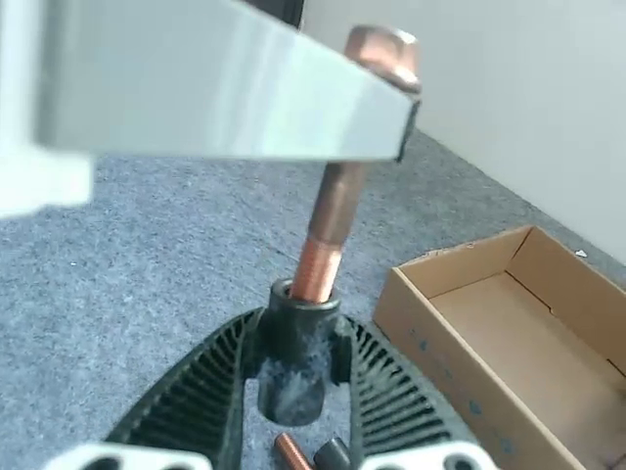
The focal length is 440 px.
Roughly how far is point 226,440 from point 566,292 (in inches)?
13.10

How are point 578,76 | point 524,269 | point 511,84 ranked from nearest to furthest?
point 524,269
point 578,76
point 511,84

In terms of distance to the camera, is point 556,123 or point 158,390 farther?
point 556,123

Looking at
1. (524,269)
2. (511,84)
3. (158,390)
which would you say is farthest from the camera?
(511,84)

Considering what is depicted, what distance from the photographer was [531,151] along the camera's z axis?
0.481m

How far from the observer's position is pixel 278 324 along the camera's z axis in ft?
0.367

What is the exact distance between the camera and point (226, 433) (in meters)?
0.082

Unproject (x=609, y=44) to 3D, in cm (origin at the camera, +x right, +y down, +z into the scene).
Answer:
(25.9, -17.4, 40.0)

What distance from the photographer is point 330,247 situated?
11.5 centimetres

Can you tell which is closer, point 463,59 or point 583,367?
point 583,367

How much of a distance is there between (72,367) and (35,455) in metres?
0.049

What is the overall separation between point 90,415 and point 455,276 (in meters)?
0.256

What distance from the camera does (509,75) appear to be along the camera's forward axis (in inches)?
18.93

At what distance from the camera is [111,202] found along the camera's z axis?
0.359 m

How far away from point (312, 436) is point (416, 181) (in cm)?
31.3

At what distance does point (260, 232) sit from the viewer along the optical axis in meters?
0.367

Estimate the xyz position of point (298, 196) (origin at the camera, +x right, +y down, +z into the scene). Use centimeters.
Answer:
(-2.5, -3.7, 41.8)

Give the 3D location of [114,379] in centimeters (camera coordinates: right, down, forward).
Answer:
(-11.6, 8.0, 24.5)

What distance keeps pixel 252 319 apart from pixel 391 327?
7.55 inches

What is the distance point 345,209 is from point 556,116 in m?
0.425

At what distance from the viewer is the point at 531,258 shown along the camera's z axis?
1.189ft

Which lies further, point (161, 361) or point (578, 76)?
point (578, 76)

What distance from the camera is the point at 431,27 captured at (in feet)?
1.772
